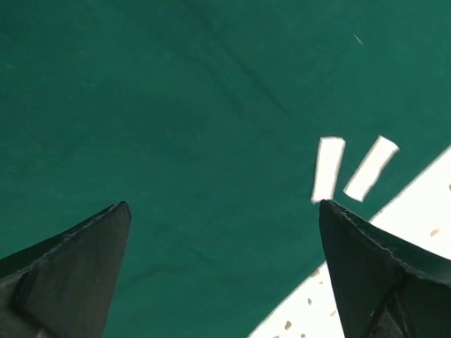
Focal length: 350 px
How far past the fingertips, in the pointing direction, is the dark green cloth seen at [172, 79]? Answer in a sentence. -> The gripper's remaining advance to be level with the dark green cloth seen at [172, 79] is 13.3 cm.
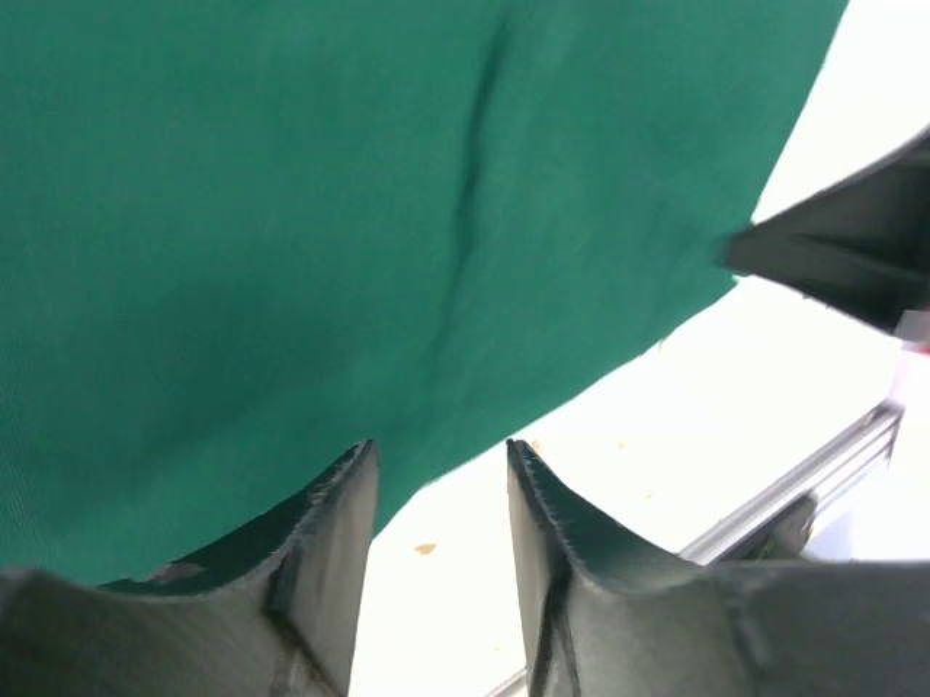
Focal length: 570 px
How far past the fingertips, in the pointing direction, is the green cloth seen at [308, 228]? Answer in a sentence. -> The gripper's remaining advance to be level with the green cloth seen at [308, 228] is 7.7 cm.
